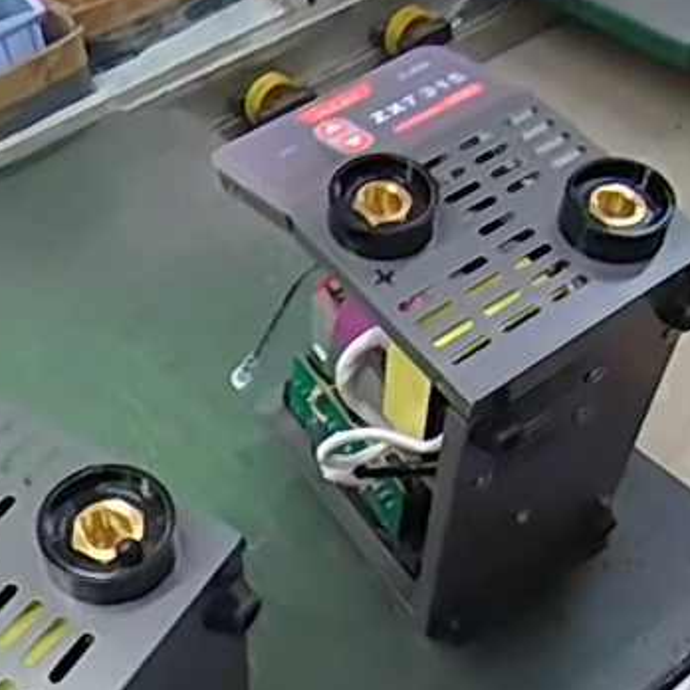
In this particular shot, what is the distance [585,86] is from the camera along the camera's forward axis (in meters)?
0.96

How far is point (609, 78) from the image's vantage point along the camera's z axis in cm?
93.2

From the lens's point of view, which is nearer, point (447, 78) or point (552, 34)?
point (447, 78)

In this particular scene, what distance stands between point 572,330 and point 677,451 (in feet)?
1.11

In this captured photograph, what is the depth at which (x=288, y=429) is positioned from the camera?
1.909 ft

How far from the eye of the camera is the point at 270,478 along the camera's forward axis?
59.7 cm

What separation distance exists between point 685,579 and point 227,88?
1.855ft

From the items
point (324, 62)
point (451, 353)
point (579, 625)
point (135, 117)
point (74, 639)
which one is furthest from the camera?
point (324, 62)

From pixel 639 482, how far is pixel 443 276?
0.750 feet

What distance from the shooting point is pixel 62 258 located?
765 millimetres

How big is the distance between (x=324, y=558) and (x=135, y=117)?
444mm

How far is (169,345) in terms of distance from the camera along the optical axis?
0.68 metres

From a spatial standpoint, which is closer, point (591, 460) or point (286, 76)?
point (591, 460)

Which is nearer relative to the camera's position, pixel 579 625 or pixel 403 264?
pixel 403 264

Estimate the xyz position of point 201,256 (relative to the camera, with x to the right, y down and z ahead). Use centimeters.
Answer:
(-9.4, -5.7, 74.1)

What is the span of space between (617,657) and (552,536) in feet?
0.22

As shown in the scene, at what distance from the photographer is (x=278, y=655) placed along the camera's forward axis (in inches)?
20.18

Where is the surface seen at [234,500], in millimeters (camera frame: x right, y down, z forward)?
(-59, 84, 598)

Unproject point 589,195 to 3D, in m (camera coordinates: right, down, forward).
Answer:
(0.086, -0.052, 0.397)

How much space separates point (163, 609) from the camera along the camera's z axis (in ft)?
1.02

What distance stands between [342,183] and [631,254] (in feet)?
0.34

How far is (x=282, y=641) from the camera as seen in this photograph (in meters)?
0.52

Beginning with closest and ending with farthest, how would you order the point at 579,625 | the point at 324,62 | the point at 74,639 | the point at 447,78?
the point at 74,639, the point at 447,78, the point at 579,625, the point at 324,62
